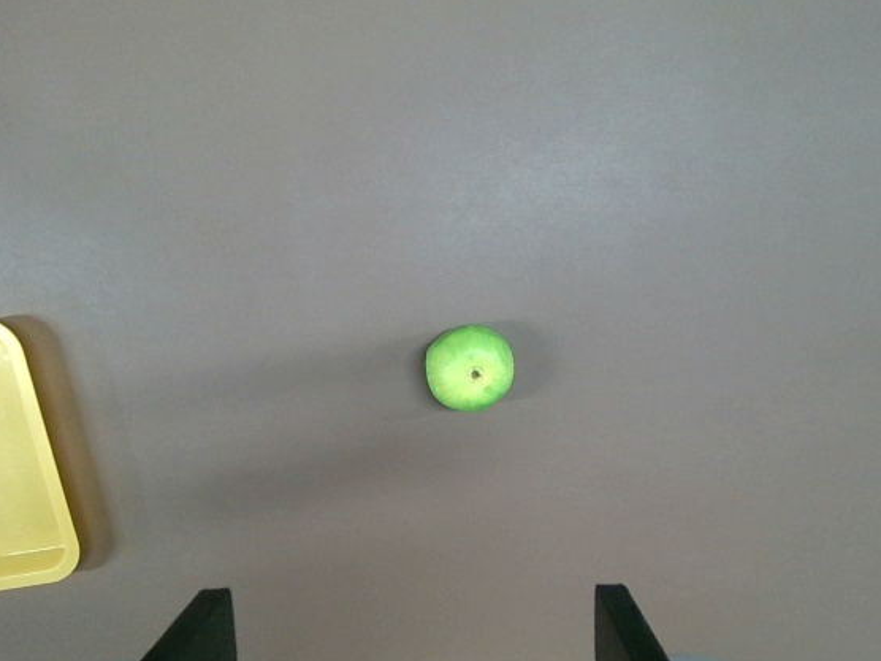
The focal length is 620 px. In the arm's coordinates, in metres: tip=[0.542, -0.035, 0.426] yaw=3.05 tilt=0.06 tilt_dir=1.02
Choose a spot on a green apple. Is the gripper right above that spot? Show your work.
Green apple: at (471, 363)
Where the gripper would land: (450, 371)
Offset right in the picture ≈ 0.017 m
Offset up in the picture ≈ 0.007 m
Picture right, in the arm's axes = (cos(yaw), sin(yaw)) = (cos(3.05), sin(3.05)) = (-0.996, 0.091)
Picture up, in the arm's axes = (-sin(yaw), cos(yaw)) = (-0.091, -0.996)
Move = offset right × picture right + offset up × picture up = 0.017 × (-0.996, 0.091) + 0.007 × (-0.091, -0.996) = (-0.018, -0.005) m
New position = tip + move = (0.542, -0.035) + (-0.018, -0.005) = (0.524, -0.040) m
Distance to move = √((-0.018)² + (-0.005)²) = 0.019 m
Lined up (within 0.02 m)? 0.019 < 0.02, so yes
